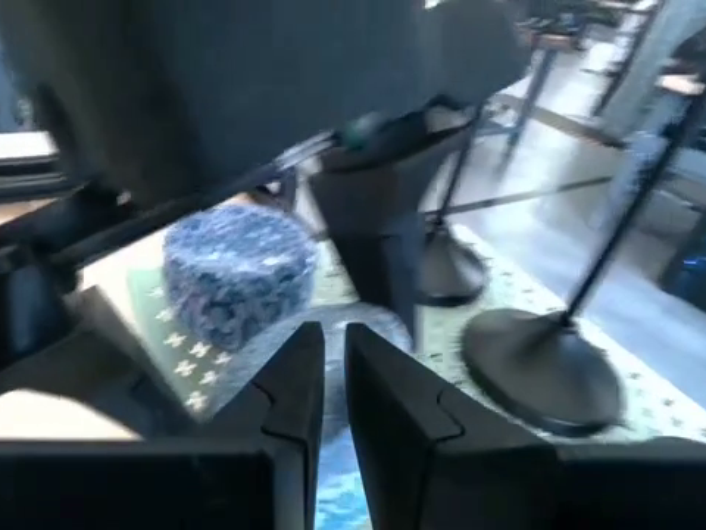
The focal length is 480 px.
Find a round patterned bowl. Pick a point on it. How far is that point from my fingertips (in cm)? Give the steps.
Where the fingertips would meet: pixel (340, 343), depth ≈ 10.9 cm
Round patterned bowl: pixel (239, 249), depth ≈ 18.3 cm
Forward = object depth − fingertip depth = 18.3 − 10.9 = 7.4 cm
Right of the fingertips ≈ -3.1 cm
Down from the fingertips ≈ -2.3 cm
Distance = √(forward² + right² + down²) = √(7.4² + (-3.1)² + (-2.3)²) = 8.3 cm
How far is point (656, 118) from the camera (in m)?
2.561
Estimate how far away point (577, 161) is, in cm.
364.7
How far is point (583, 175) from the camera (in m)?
3.391
